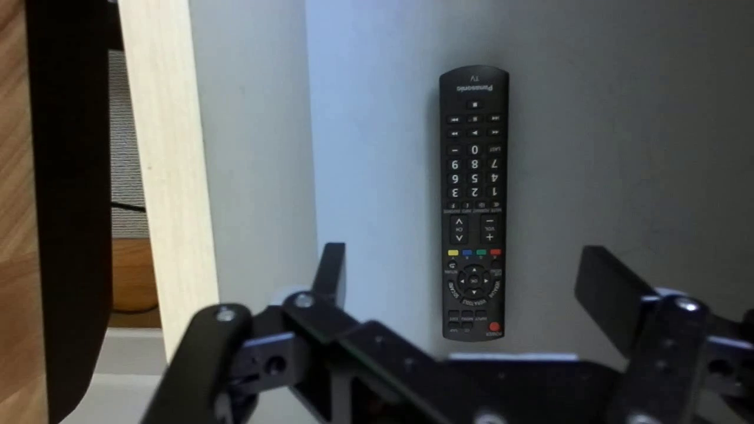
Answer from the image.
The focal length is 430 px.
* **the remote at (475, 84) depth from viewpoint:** 311 millimeters
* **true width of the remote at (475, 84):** 48 millimeters
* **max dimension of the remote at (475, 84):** 217 millimeters
